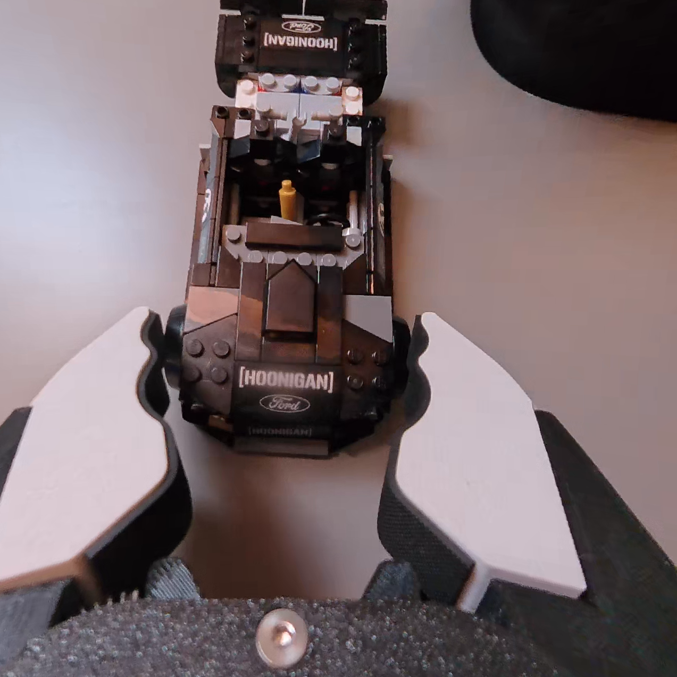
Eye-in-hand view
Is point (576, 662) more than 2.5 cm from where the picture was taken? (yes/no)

yes

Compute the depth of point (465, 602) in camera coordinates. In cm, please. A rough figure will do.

roughly 7 cm

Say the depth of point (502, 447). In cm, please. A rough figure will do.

roughly 8 cm

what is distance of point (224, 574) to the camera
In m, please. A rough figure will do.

roughly 0.13 m

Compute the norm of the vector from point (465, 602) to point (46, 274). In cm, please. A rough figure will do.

roughly 17 cm

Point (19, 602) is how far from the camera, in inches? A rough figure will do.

roughly 2 in

